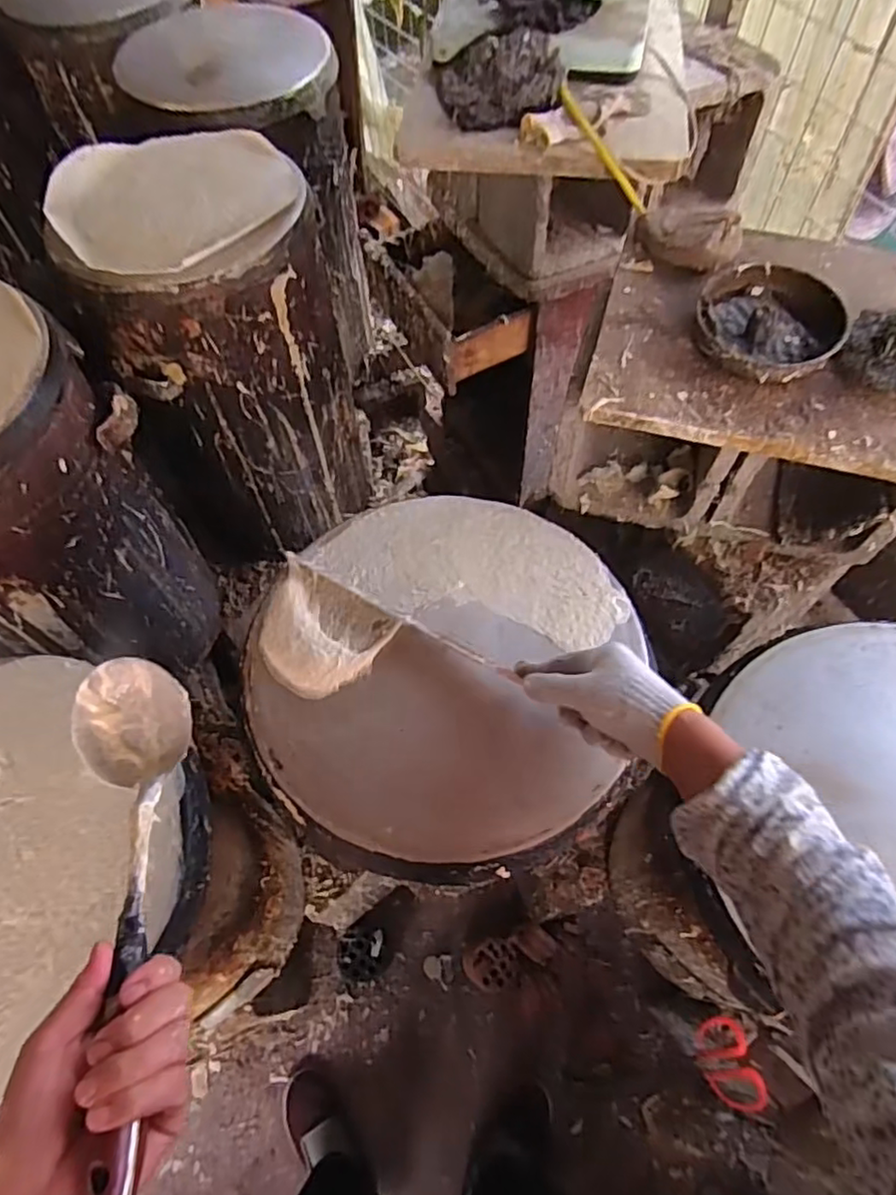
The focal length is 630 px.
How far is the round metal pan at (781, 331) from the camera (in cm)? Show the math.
Opposite edges: (693, 326), (849, 325)
Physical size ≈ 15.4 cm
Size in pixels = √((849 - 693)² + (326 - 325)²) = 156 px
Distance from the camera = focal length × physical size / size in pixels = 630 × 15.4 / 156 = 62.2 cm
